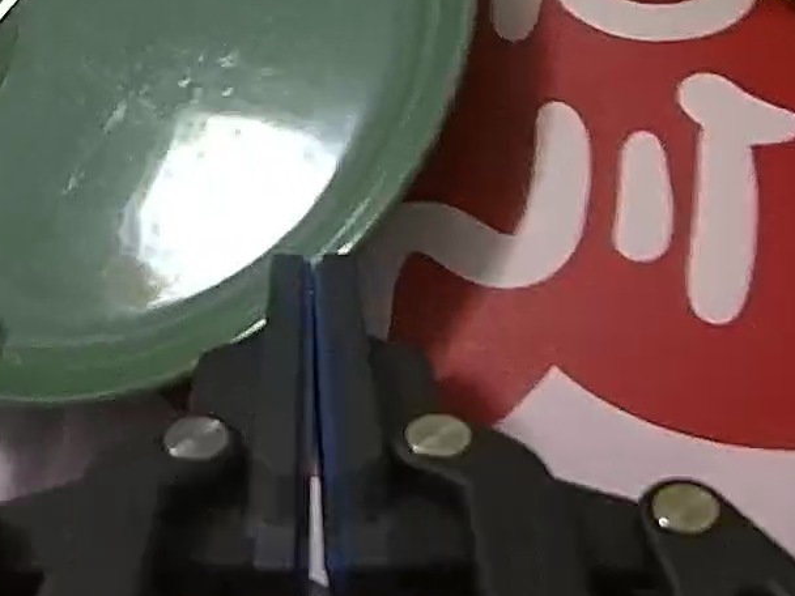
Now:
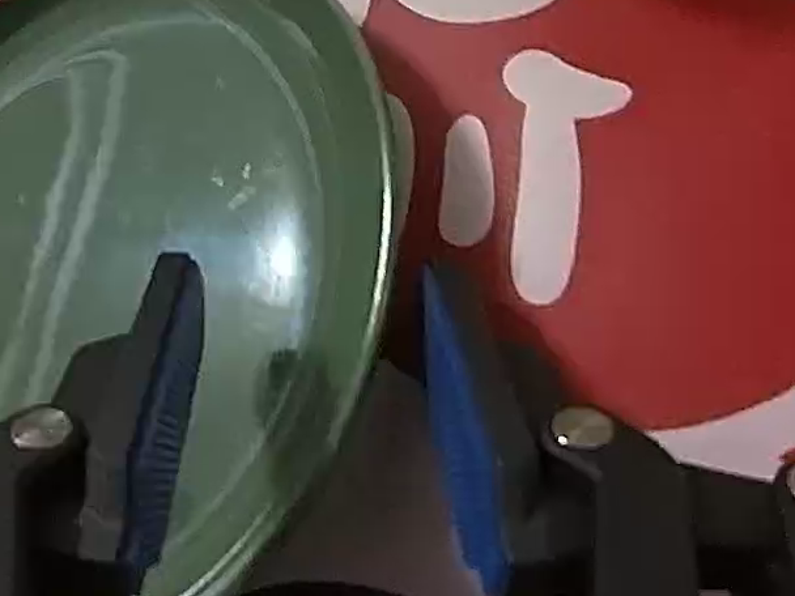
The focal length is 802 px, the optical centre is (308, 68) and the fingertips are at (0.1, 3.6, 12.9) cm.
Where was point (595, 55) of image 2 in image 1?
[768, 84]
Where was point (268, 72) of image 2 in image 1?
[456, 60]
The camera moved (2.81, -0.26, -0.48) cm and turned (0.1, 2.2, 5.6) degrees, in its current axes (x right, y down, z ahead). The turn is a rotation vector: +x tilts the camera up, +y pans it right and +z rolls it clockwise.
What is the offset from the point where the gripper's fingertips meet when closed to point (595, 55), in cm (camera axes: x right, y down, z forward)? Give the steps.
Same point in image 1: (768, 84)
Lens distortion: too large to triangulate
Estimated depth ≈ 13.9 cm
Right of the camera ≈ 5.2 cm
Down from the camera ≈ -0.2 cm
From the fingertips = (right, down, depth) - fingertips = (5.2, -0.2, 13.9) - (0.1, 3.6, 12.9) = (5.1, -3.8, 1.0) cm
Between the fingers? no
